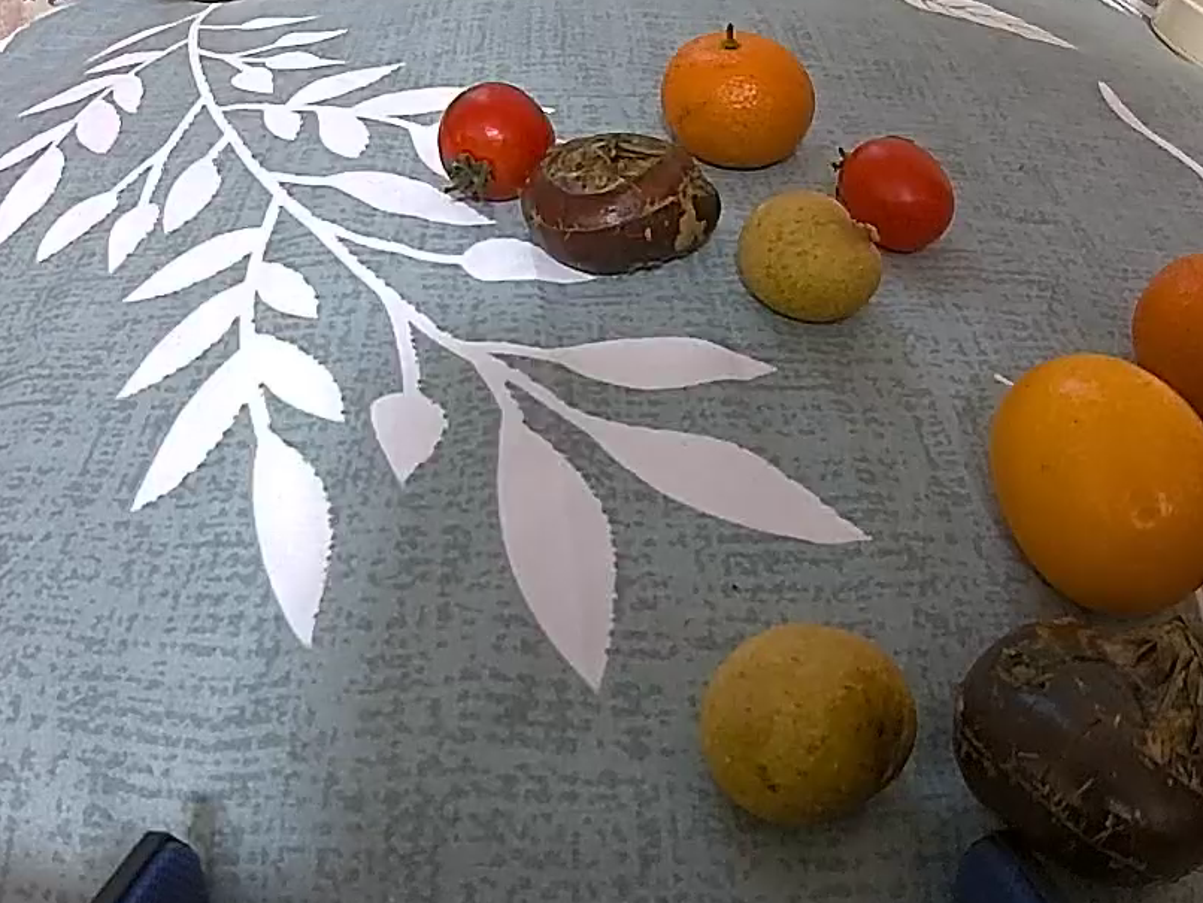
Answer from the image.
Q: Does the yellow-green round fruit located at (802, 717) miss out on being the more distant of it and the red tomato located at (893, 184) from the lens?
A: Yes.
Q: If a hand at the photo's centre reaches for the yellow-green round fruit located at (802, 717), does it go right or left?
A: Right.
